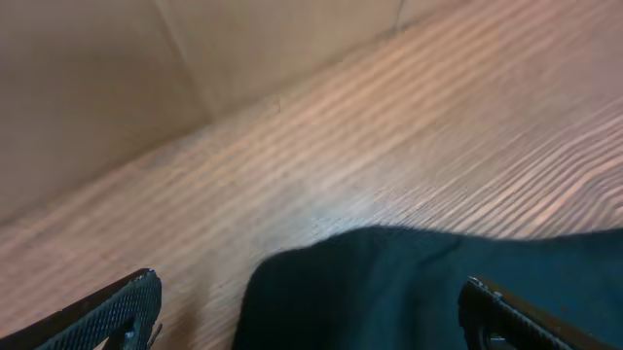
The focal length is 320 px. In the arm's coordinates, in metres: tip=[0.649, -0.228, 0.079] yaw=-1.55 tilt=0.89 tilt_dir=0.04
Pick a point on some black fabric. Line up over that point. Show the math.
Black fabric: pixel (357, 292)
Going straight down, the gripper lands at: (312, 301)
Error right in the picture ≈ 0.022 m
Error up in the picture ≈ 0.005 m
Picture right, in the arm's axes = (cos(yaw), sin(yaw)) = (cos(-1.55), sin(-1.55)) = (0.021, -1.000)
Picture up, in the arm's axes = (-sin(yaw), cos(yaw)) = (1.000, 0.021)
Move = error right × picture right + error up × picture up = 0.022 × (0.021, -1.000) + 0.005 × (1.000, 0.021) = (0.005, -0.022) m
Target = tip + move = (0.649, -0.228) + (0.005, -0.022) = (0.654, -0.250) m
Length of the move = √(0.005² + (-0.022)²) = 0.023 m
Lined up before moving (within 0.02 m)? 0.023 ≥ 0.02, so no
